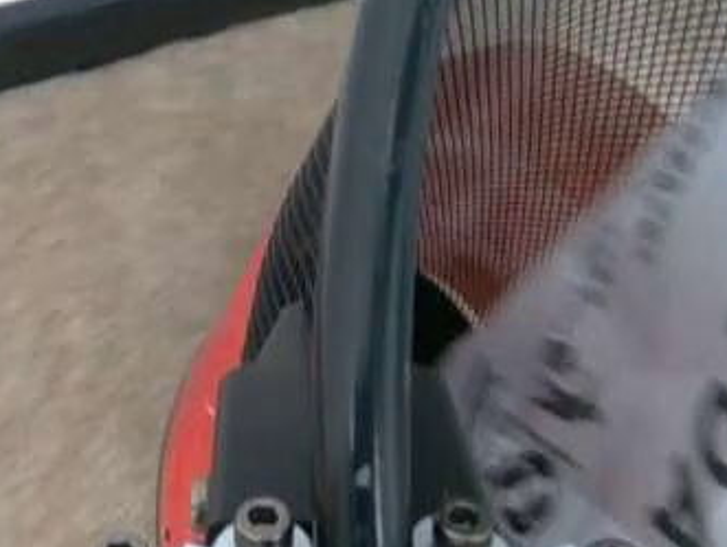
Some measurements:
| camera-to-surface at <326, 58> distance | 46 centimetres. |
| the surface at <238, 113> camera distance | 43 centimetres. |
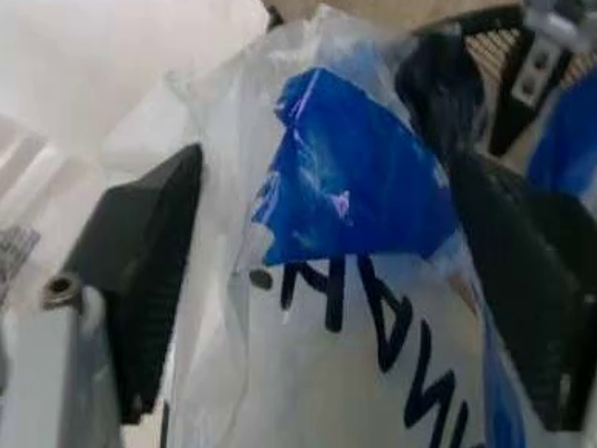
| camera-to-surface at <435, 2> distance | 72 centimetres. |
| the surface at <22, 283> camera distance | 40 centimetres. |
